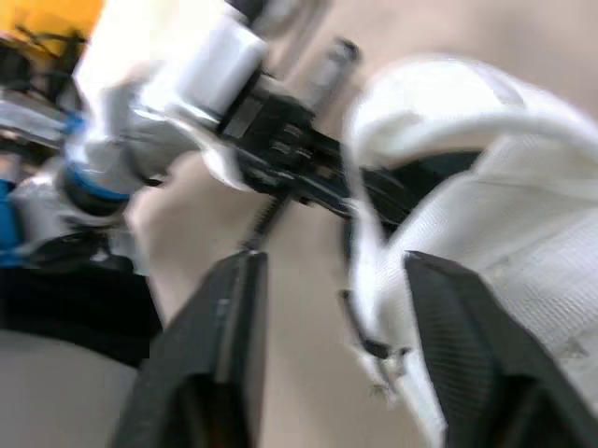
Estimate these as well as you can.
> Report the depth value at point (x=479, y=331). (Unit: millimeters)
64
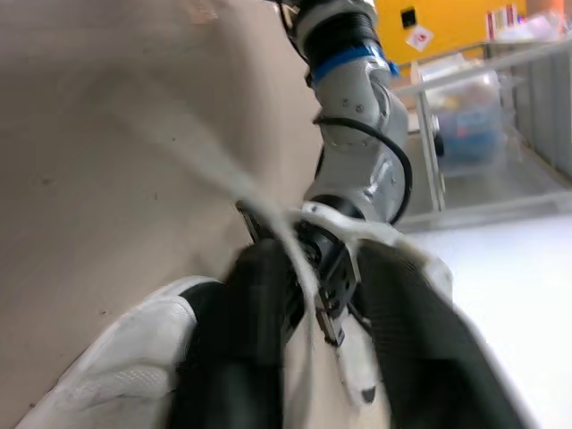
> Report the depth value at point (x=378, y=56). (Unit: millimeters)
246
